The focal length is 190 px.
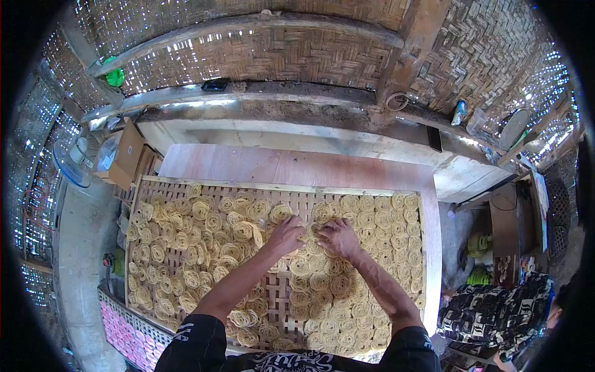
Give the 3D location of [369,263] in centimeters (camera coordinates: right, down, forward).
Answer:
(18.5, 20.8, 44.2)

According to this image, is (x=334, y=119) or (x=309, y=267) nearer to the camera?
(x=309, y=267)

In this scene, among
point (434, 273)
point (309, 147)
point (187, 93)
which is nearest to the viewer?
point (434, 273)

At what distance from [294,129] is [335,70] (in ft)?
0.925

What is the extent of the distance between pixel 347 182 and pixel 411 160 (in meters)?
0.442

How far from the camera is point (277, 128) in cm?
74.1

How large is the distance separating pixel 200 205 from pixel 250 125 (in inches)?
14.56

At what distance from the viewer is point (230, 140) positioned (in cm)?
83.4

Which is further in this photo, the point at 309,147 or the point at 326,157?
the point at 309,147

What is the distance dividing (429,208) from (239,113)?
0.858 m

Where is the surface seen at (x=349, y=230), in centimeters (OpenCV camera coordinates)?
(14.6, 13.6, 52.3)

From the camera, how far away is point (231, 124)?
72.1 cm

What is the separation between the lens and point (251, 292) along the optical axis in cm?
50.4

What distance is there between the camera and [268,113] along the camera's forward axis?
0.712 meters

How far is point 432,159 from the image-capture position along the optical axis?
0.788m

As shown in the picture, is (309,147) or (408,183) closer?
(408,183)

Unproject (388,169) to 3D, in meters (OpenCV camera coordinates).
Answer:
(0.356, -0.053, 0.694)

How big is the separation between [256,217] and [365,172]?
42.7 cm

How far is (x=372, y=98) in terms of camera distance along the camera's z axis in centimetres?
63.9

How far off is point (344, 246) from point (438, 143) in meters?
0.666

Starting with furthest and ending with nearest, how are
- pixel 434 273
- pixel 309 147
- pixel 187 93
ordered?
pixel 309 147
pixel 187 93
pixel 434 273

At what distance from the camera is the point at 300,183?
662 millimetres

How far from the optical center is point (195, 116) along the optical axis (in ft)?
2.298
